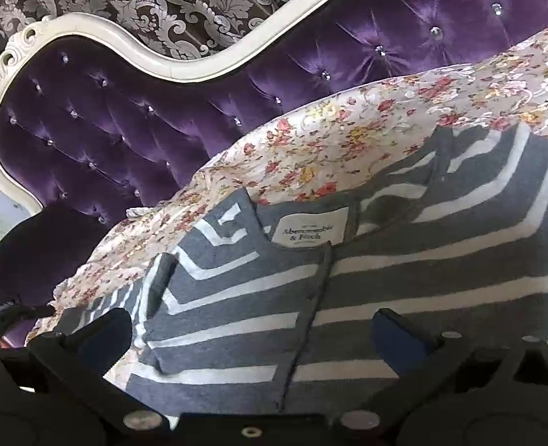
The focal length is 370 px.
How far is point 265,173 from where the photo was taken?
49.4cm

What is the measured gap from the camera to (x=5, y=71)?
26.57 inches

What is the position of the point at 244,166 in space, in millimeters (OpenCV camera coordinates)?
(-44, -85, 551)

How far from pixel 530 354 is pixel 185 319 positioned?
10.83 inches

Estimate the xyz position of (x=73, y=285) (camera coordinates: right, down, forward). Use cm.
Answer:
(-39.7, 12.4, 65.0)

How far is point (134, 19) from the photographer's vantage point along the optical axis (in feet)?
1.954

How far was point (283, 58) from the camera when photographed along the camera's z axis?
0.543 meters

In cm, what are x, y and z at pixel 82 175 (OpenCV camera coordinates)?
(-43.1, -10.9, 75.0)

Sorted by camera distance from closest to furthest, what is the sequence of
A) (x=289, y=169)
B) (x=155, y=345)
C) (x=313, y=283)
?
(x=313, y=283) → (x=155, y=345) → (x=289, y=169)

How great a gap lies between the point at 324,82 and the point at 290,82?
0.203 ft

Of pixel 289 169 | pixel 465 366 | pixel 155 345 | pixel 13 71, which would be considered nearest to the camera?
pixel 465 366

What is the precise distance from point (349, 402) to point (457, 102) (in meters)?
0.322

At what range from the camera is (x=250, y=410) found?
0.200m

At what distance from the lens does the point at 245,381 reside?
0.220 m

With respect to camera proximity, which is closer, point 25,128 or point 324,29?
point 324,29

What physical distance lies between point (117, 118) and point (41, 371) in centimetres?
73.6

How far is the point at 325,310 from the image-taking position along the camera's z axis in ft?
0.744

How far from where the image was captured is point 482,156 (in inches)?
9.49

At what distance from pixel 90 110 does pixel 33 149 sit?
177 mm

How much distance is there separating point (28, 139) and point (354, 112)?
716 mm

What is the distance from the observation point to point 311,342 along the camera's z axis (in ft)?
0.699

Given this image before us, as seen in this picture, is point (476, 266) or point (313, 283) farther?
point (313, 283)
